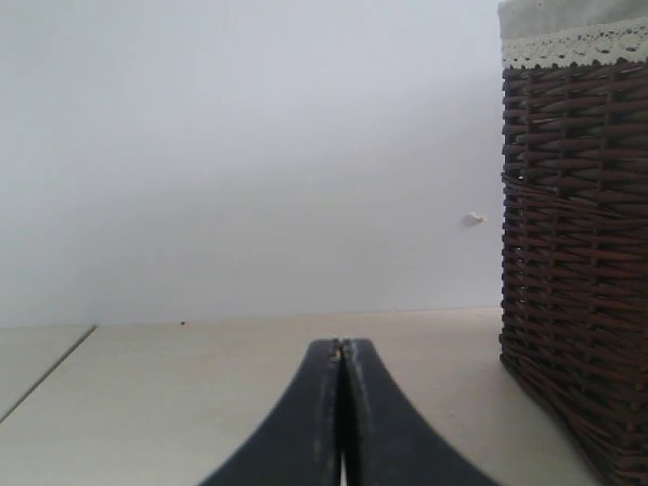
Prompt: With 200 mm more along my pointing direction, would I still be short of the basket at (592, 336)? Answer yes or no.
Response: Yes

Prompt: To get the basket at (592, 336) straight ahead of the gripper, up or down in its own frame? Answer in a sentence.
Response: To aim directly at the basket at (592, 336), the end effector must shift, in its own frame, down.

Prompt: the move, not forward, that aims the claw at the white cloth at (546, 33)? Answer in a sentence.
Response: Before approaching the white cloth at (546, 33), the arm must first move 155 mm right and 73 mm up.

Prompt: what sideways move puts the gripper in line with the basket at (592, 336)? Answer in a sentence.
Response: The TCP must translate sideways to align with the basket at (592, 336), by 186 mm right.

